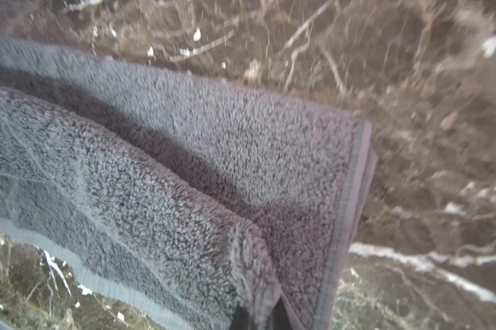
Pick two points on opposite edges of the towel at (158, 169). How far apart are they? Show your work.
True size: about 19.7 cm
Edges: (128, 303), (180, 73)
Size in pixels = sqrt((180 - 128)^2 + (303 - 73)^2) = 236 px
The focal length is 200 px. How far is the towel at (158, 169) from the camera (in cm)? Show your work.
Distance from the camera = focal length * true size / size in pixels = 200 * 19.7 / 236 = 16.7 cm
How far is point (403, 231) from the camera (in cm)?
14.3
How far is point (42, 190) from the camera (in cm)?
17.9
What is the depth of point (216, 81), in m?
0.17
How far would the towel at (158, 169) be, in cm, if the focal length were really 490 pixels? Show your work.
Distance from the camera = focal length * true size / size in pixels = 490 * 19.7 / 236 = 40.9 cm
